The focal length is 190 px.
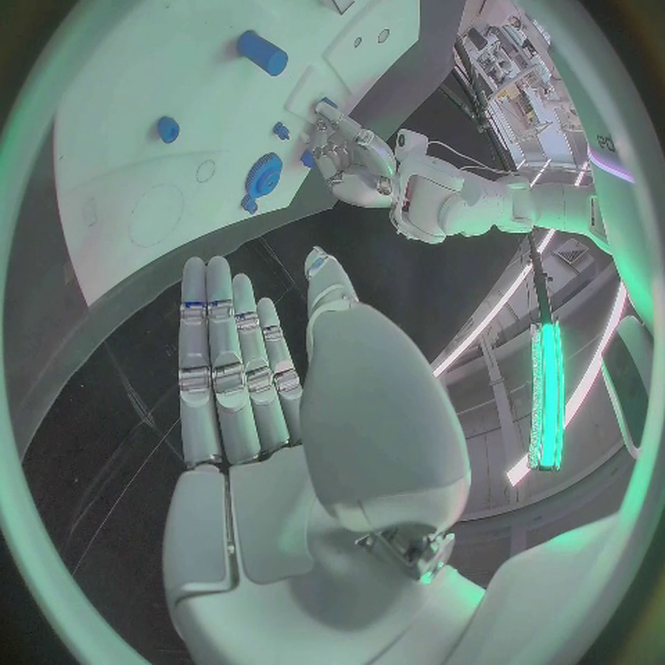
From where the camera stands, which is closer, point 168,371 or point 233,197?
point 233,197

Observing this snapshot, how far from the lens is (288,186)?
0.332m

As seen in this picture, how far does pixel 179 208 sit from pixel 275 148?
144 millimetres

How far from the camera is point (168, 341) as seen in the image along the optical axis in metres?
0.576

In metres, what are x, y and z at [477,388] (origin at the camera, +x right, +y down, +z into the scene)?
(2.127, 0.646, 2.098)

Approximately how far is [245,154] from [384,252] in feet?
3.043

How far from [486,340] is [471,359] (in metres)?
0.328

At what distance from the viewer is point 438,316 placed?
1107 millimetres

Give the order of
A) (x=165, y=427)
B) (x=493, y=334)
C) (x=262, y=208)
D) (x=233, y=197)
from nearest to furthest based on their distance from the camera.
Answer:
(x=233, y=197) < (x=262, y=208) < (x=165, y=427) < (x=493, y=334)

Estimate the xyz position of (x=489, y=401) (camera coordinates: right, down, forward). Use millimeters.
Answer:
(2255, 771, 1941)

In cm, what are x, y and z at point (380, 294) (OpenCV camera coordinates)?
(31.5, -17.6, 107.0)

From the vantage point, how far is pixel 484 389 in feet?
6.700

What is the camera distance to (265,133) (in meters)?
0.172

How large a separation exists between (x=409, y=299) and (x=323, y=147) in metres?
0.996

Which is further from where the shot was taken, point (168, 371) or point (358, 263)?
point (358, 263)

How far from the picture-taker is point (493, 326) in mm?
1981

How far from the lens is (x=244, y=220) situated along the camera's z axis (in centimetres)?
30.0

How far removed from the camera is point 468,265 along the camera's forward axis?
980 mm

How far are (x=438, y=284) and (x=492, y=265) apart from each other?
492 mm

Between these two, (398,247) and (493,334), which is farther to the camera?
(493,334)

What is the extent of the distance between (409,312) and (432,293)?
18.4 cm

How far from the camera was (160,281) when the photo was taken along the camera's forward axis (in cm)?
20.5

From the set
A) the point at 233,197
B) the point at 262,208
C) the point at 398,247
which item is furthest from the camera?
the point at 398,247
